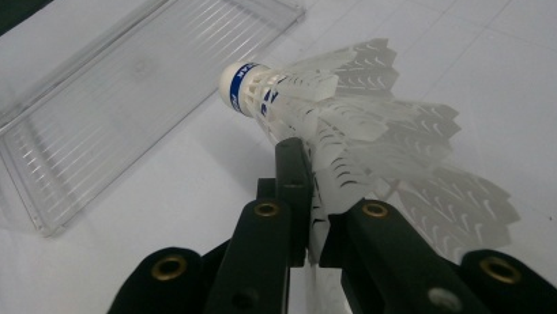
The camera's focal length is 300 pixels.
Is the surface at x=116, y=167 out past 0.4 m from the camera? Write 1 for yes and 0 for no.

0

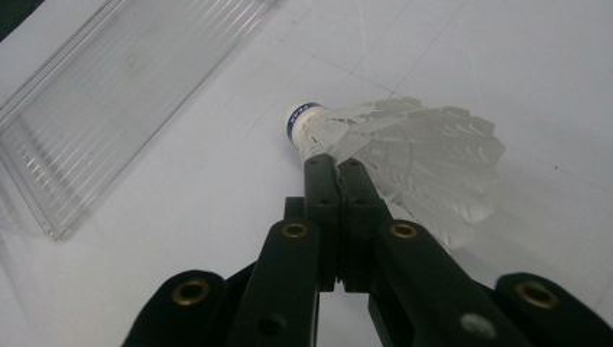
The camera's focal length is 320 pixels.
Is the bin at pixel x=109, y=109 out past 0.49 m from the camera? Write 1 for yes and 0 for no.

0

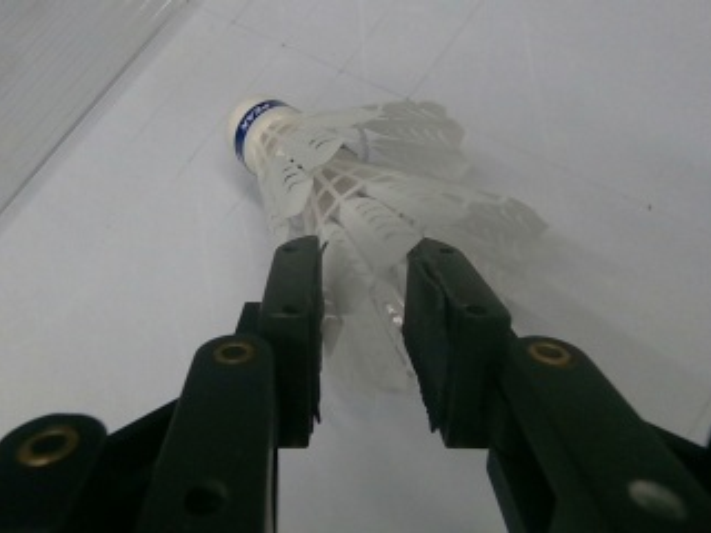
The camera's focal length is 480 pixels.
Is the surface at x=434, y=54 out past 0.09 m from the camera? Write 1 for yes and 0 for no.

1

